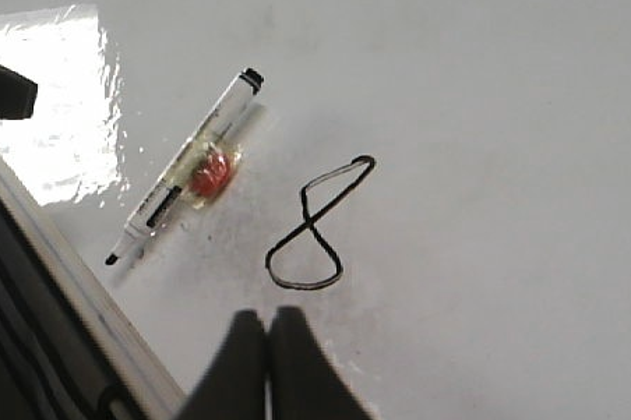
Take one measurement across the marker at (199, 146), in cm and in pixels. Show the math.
True span ≈ 14.2 cm
Endpoints: (113, 262), (255, 73)
Apparent span = √((255 − 113)² + (262 − 73)²) = 236 px
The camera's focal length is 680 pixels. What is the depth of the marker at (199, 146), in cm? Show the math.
Depth = focal length × true span ÷ apparent span = 680 × 14.2 ÷ 236 = 40.9 cm
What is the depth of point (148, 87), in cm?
49.9
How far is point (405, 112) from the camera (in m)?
0.34
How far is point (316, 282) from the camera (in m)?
0.32
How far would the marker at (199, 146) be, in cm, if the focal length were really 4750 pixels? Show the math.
Depth = focal length × true span ÷ apparent span = 4750 × 14.2 ÷ 236 = 285.8 cm
